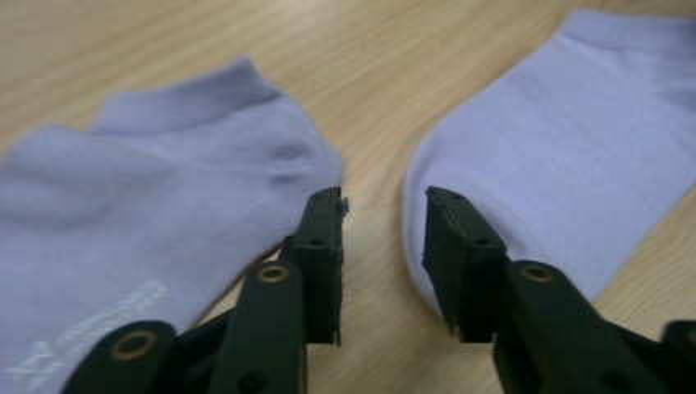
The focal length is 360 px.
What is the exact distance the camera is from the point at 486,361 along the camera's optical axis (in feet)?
0.375

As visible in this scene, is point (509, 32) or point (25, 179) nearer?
point (25, 179)

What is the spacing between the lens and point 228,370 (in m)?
0.049

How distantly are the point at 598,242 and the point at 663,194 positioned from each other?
0.038m

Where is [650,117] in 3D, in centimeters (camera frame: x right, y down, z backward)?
(13.0, -3.4, -15.2)

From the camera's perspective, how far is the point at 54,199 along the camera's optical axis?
0.379 ft

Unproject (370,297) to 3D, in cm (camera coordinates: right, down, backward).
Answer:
(0.7, 3.4, -12.0)

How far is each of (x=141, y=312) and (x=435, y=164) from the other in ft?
0.372

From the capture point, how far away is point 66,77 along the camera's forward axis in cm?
14.8

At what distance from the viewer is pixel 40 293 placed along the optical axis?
0.110 m

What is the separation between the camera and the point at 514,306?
6.5cm

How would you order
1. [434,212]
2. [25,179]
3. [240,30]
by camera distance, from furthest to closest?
[240,30]
[25,179]
[434,212]

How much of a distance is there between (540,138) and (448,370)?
0.320ft

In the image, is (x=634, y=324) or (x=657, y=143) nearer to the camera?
(x=634, y=324)

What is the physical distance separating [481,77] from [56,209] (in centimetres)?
17.2

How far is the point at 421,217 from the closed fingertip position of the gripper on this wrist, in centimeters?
2.4

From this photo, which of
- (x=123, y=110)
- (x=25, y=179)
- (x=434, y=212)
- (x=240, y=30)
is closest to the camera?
(x=434, y=212)

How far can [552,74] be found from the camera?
0.157 m

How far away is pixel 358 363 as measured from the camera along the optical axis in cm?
11.2

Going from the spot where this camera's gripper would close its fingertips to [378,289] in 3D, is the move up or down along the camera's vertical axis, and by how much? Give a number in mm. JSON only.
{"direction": "down", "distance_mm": 24}

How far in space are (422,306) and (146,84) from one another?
14.1 centimetres

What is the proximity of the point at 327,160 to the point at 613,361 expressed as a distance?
0.101 metres

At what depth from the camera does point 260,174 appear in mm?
129

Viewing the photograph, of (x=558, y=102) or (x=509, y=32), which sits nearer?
(x=558, y=102)

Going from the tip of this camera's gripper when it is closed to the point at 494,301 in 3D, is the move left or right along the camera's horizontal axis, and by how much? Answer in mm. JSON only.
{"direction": "right", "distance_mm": 21}

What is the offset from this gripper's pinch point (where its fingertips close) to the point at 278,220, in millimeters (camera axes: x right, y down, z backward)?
(-34, 1, -10)

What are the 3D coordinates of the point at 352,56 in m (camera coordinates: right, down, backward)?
(0.002, -0.064, -0.161)
